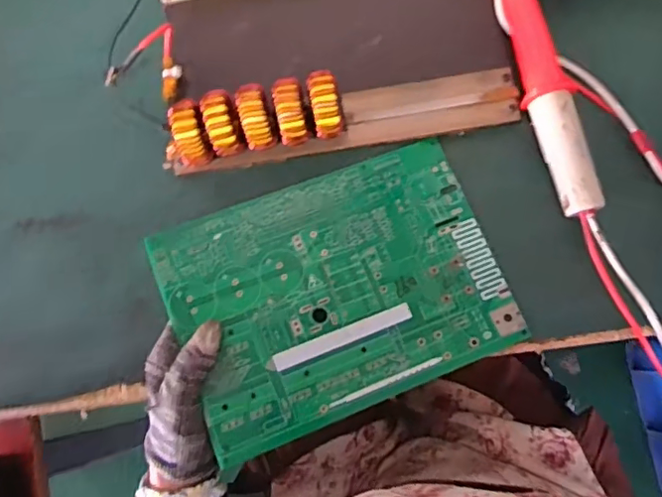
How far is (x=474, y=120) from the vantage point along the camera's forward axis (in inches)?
18.53

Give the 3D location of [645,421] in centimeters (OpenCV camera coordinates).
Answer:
(58.3, 32.0, 103.0)

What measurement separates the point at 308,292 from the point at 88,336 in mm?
196

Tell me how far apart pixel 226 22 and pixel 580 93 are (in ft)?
1.030

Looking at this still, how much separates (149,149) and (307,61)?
0.533 feet

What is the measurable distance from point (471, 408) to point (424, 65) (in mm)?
331

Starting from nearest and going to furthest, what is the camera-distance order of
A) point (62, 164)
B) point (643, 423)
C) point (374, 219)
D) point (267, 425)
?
1. point (267, 425)
2. point (374, 219)
3. point (62, 164)
4. point (643, 423)

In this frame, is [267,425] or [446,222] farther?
[446,222]

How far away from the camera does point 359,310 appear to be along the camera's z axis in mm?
430

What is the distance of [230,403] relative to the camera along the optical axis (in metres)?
0.400

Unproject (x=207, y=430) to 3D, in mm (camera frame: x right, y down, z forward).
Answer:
(-87, 129, 392)

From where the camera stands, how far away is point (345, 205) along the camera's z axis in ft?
1.484

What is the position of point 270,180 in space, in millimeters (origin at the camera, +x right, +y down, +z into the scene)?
(-53, -60, 483)

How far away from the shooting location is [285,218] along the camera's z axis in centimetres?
44.4

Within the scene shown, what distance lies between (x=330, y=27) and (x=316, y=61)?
35 mm

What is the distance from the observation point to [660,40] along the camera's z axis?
0.493 meters

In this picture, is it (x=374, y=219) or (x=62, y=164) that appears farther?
(x=62, y=164)

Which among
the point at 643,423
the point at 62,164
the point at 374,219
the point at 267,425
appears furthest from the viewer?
the point at 643,423

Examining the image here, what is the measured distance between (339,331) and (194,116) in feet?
0.659

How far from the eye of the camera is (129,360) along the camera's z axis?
0.463 meters

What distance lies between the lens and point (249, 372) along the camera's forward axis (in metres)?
0.408

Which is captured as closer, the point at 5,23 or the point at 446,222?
the point at 446,222

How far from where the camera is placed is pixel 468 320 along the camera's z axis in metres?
0.436
